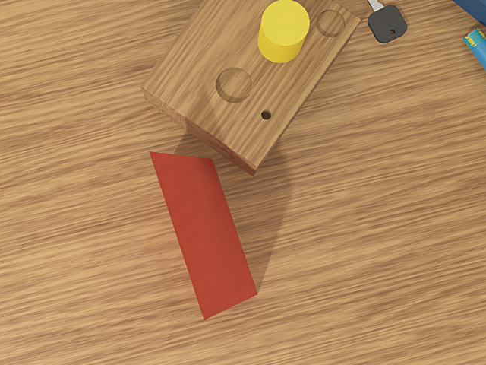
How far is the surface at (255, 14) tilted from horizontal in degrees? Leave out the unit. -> 0
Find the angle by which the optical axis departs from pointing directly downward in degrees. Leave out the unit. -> 8
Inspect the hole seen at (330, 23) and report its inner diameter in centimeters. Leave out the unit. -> 2.1
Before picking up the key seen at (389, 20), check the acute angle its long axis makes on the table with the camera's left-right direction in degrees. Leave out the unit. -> 63
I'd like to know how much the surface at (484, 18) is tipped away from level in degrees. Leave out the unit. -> 90
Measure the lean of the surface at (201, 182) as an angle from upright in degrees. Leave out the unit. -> 21
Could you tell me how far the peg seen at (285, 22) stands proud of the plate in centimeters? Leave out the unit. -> 3.9
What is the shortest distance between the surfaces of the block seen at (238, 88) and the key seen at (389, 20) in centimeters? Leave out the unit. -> 2.1
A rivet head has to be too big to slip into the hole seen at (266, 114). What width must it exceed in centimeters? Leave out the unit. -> 0.7
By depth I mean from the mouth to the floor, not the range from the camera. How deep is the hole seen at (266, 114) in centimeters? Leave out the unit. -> 1.0
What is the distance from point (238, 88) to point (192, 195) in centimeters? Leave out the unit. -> 8.8
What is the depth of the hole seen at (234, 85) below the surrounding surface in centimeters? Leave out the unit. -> 0.5
